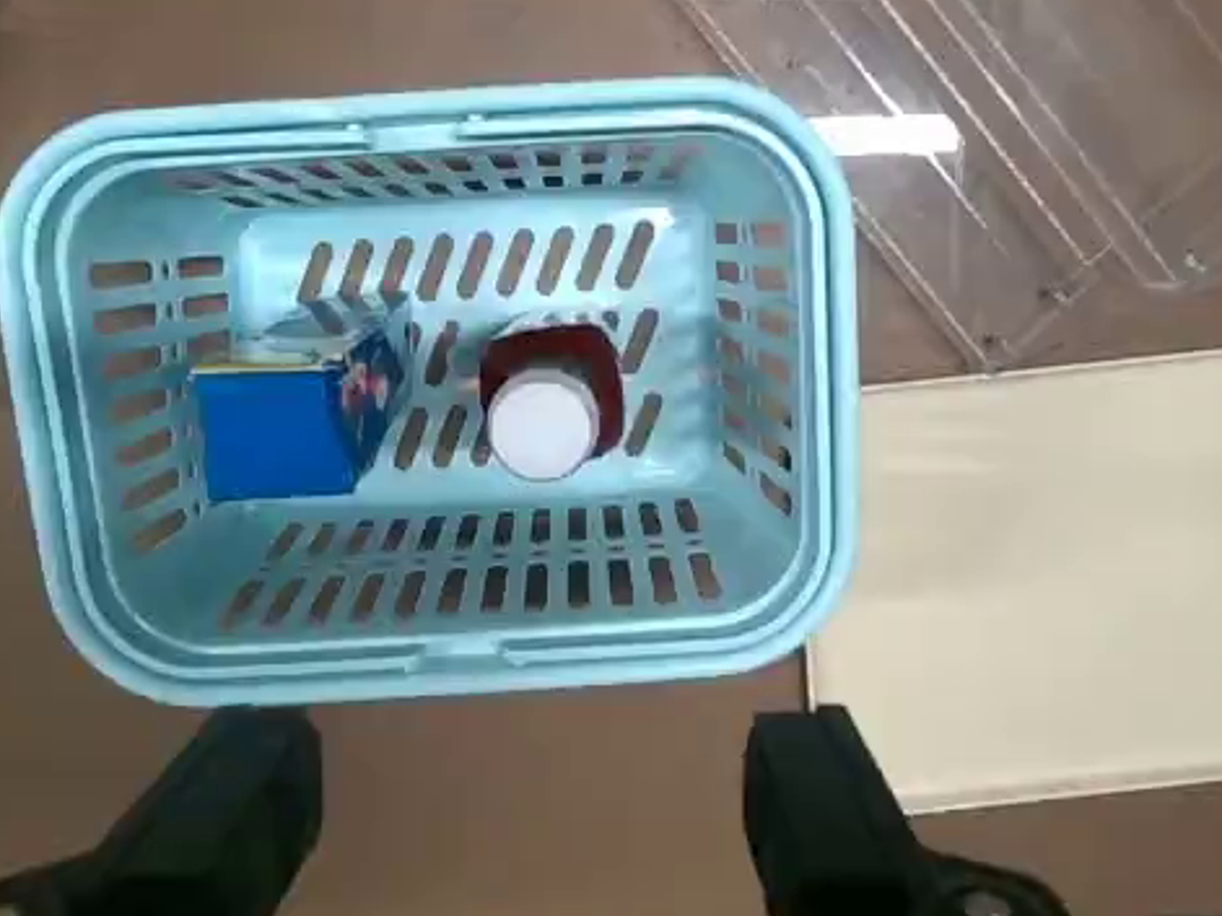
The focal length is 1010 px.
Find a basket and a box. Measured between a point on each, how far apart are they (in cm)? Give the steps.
Basket: at (439, 662), depth ≈ 40.8 cm
Box: at (284, 434), depth ≈ 37.5 cm
Gap in the image plane ≈ 10.7 cm
Depth gap = 40.8 − 37.5 = 3.3 cm
Straight-line distance = √(gap in the image plane² + depth gap²) = √(10.7² + 3.3²) = 11.2 cm
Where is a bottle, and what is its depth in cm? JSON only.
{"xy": [548, 424], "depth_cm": 36.0}
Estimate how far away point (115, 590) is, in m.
0.408
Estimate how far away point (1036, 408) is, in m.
0.572
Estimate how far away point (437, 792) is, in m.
0.610
